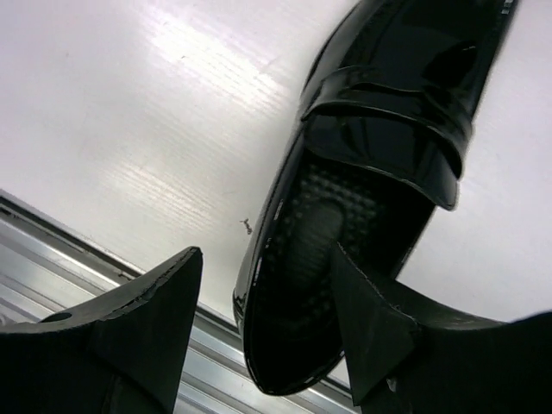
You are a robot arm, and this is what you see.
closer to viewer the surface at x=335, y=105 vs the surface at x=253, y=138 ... surface at x=335, y=105
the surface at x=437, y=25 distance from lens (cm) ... 17.7
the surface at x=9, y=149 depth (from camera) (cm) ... 25.0
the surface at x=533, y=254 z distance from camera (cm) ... 25.0
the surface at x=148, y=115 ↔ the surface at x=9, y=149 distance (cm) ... 10.9
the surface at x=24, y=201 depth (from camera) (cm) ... 25.5
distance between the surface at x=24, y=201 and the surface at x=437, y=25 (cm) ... 30.0
